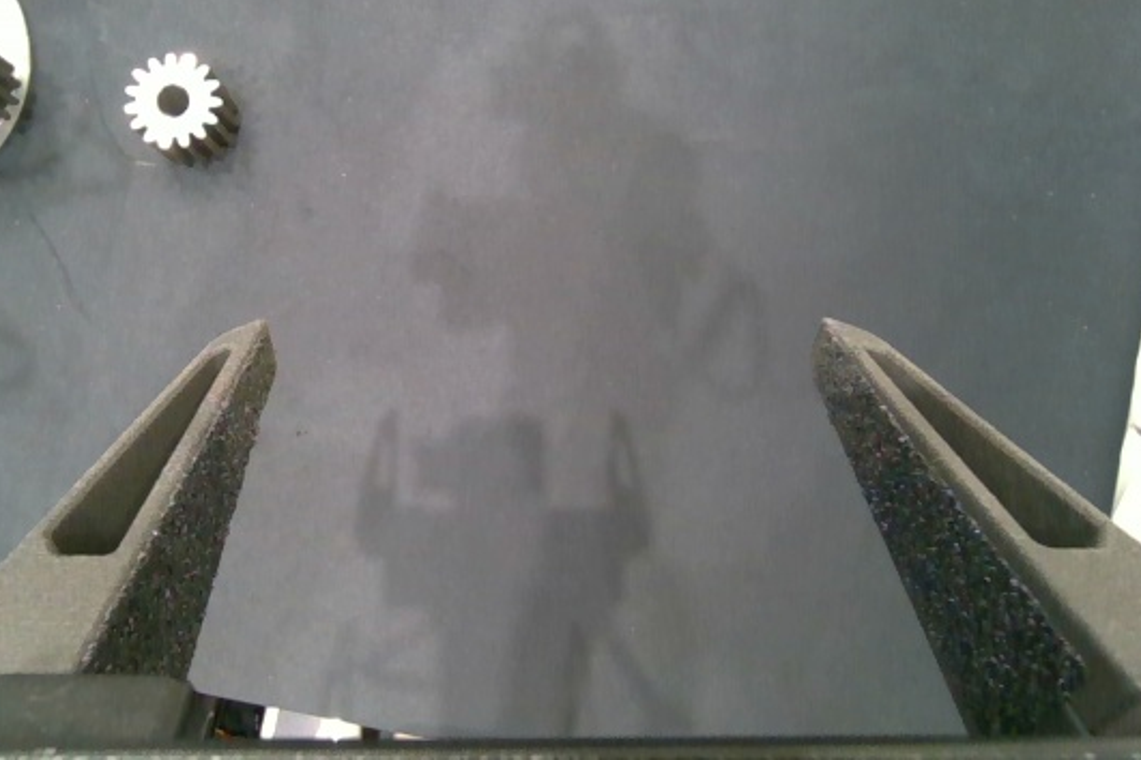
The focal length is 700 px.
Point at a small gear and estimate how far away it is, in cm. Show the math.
Location: (183, 108)
Endpoints: (143, 139), (218, 81)
Apparent size = sqrt((218 - 143)^2 + (139 - 81)^2) = 95 px
Physical size ≈ 4.1 cm
Depth = focal length * physical size / apparent size = 700 * 4.1 / 95 = 30.2 cm
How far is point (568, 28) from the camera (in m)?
0.332
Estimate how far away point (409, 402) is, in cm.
32.3
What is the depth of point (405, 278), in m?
0.326
